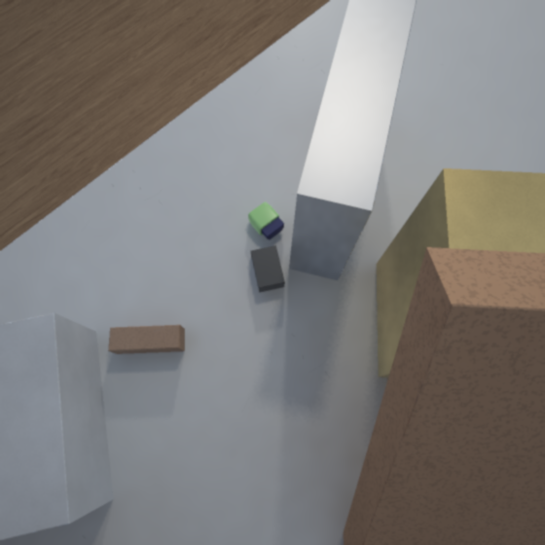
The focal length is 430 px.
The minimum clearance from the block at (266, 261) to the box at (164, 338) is 7.0 centimeters.
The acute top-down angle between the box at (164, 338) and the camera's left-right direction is 2 deg.
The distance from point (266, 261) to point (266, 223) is 3.4 centimeters.
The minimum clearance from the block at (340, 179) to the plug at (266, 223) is 1.3 centimeters.
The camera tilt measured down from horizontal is 72 deg.
